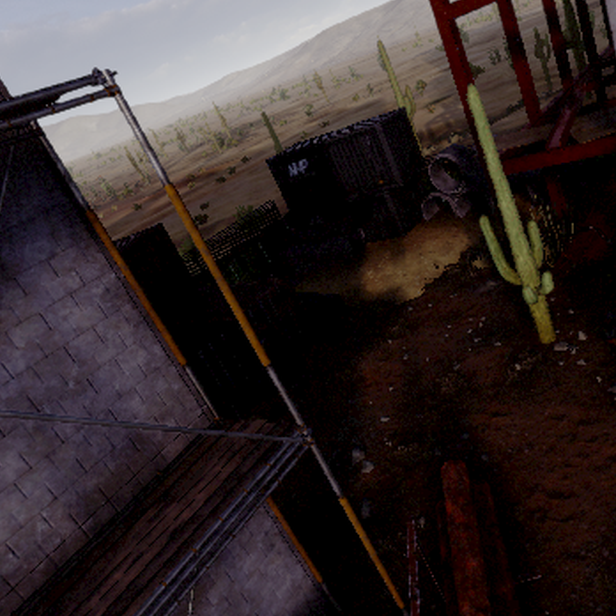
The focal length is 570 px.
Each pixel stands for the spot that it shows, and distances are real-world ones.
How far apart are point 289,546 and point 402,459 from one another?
407 centimetres

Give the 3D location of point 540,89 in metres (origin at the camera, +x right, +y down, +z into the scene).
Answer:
(25.05, -23.41, 56.58)

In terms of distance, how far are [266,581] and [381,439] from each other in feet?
17.5

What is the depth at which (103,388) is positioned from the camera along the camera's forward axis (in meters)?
6.80

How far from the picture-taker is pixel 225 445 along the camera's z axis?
6931 mm

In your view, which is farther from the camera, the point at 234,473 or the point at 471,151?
the point at 471,151

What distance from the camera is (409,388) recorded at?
14135 mm

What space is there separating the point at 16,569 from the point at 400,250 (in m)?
18.0

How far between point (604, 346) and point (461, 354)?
11.9 ft

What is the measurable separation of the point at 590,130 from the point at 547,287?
4555 mm

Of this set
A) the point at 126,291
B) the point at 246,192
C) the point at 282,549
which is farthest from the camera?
the point at 246,192

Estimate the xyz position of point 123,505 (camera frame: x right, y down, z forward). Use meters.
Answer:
(-1.98, 2.21, 6.88)

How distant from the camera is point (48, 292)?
6460 millimetres

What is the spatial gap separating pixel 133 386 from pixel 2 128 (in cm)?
333

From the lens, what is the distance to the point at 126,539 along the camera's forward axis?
6.24 meters

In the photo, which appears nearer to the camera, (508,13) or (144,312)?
(144,312)

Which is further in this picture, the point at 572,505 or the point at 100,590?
the point at 572,505

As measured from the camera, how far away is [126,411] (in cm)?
696

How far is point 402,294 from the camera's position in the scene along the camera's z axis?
19.5 m

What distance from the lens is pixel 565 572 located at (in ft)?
26.4

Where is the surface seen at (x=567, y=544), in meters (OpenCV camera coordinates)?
(4.11, 3.72, 8.40)

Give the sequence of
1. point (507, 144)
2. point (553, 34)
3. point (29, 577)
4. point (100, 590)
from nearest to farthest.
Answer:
point (100, 590) < point (29, 577) < point (507, 144) < point (553, 34)

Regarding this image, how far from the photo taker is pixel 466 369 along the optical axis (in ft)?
44.4
